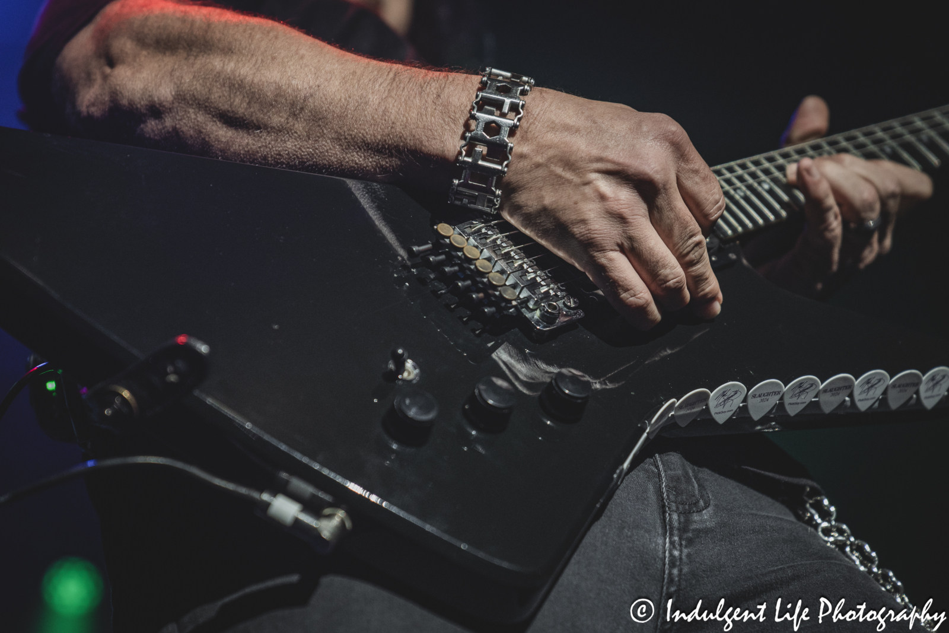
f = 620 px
what depth is the floyd rose tremolo bridge at
Tell me briefly.
=> Around 0.276 meters.
Compute the depth of the fret wire at x=758, y=201 in camera coordinates. Tell me briefly.
=> The camera is 0.433 meters from the fret wire at x=758, y=201.
Give the 3D distance separating the fret wire at x=758, y=201 and the floyd rose tremolo bridge at x=497, y=275. Tell me briefly.
=> It comes to 0.253 meters.
How long is the floyd rose tremolo bridge at its longest point? Tell me briefly.
=> 0.083 meters or so.
